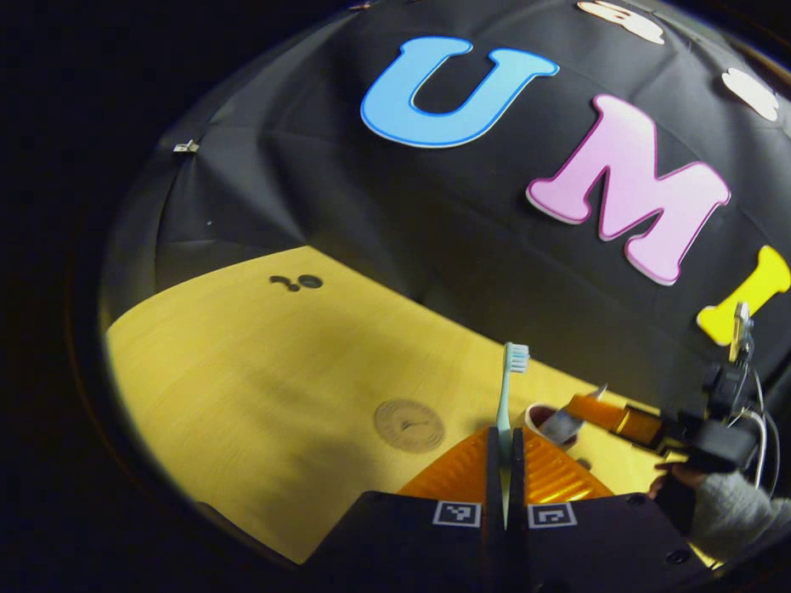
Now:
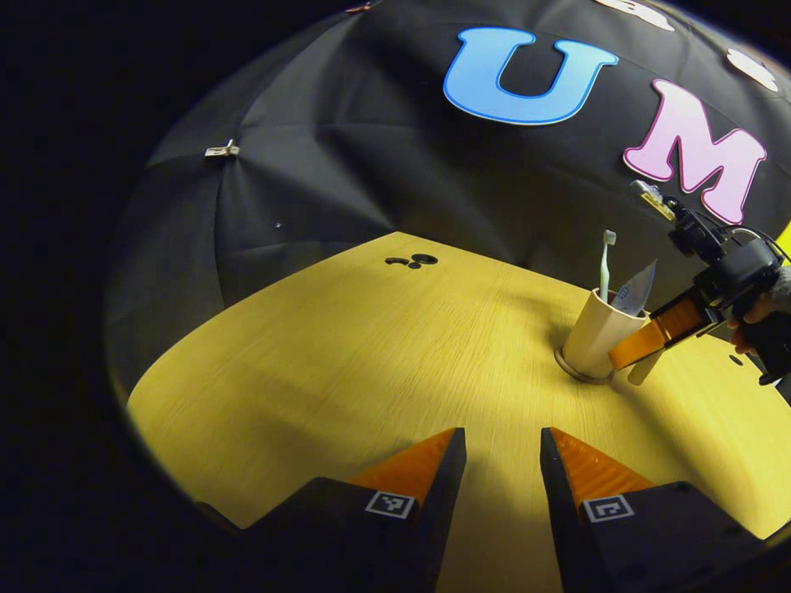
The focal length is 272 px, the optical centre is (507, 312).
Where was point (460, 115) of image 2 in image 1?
[369, 134]
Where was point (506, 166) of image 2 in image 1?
[404, 192]
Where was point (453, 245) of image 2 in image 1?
[352, 269]
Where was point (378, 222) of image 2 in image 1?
[291, 233]
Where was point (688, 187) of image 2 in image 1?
[608, 232]
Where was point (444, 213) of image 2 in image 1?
[345, 234]
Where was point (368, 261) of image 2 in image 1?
[255, 276]
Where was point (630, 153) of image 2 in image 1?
[537, 185]
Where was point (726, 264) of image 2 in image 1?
moved
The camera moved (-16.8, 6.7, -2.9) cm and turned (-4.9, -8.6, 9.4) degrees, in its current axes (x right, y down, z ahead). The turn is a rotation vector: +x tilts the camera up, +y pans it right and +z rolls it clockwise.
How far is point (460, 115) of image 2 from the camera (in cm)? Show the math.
Match in image 1: (369, 134)
Lens distortion: too large to triangulate
Estimated depth: about 39.4 cm
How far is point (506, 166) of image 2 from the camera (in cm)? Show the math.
Match in image 1: (404, 192)
Lens distortion: too large to triangulate
Estimated depth: about 47.1 cm
